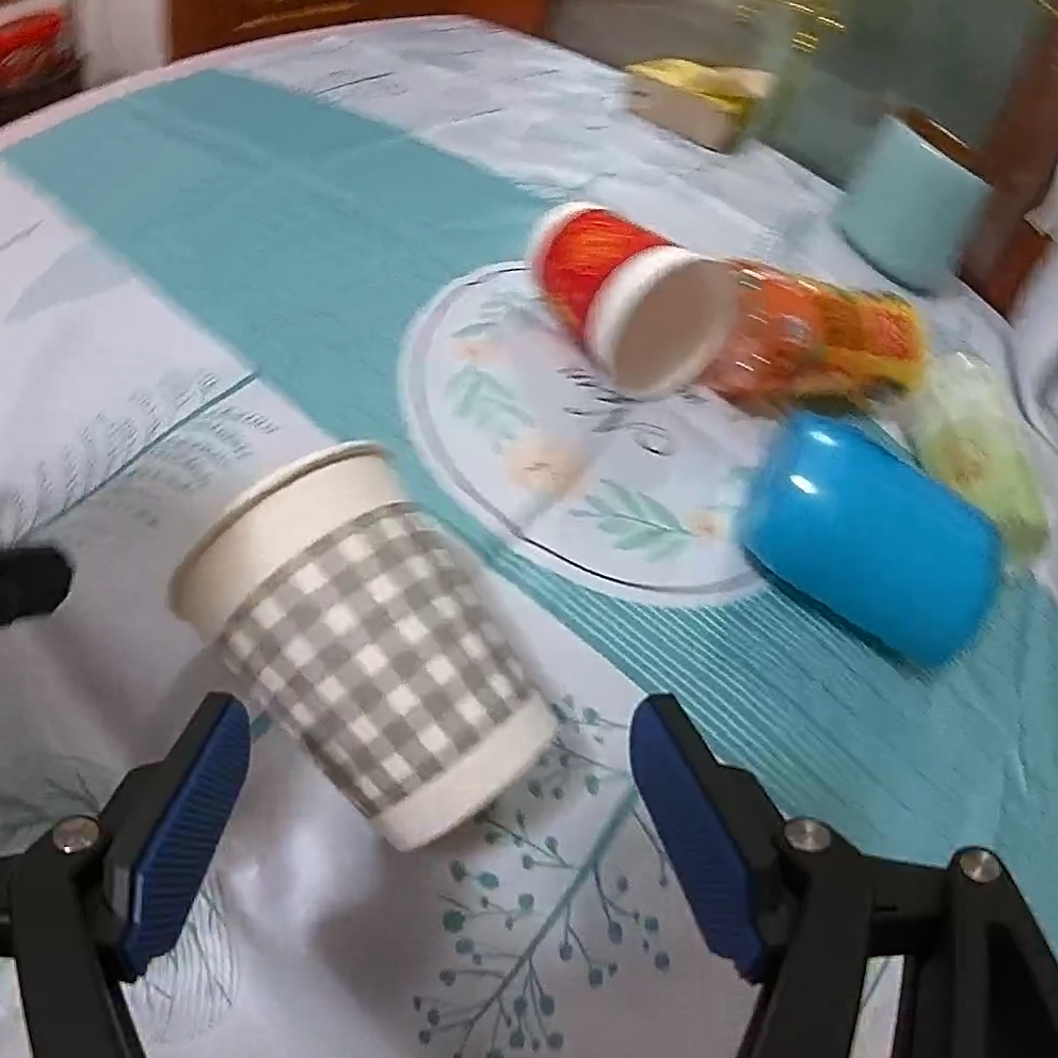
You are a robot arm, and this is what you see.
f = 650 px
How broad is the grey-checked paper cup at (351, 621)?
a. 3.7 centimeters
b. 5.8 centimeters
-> b. 5.8 centimeters
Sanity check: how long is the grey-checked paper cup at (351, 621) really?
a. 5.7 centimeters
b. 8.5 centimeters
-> b. 8.5 centimeters
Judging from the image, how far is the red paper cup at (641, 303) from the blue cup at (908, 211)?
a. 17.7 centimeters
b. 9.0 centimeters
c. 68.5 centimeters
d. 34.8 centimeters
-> d. 34.8 centimeters
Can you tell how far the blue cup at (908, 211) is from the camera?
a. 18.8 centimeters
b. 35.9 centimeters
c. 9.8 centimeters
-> b. 35.9 centimeters
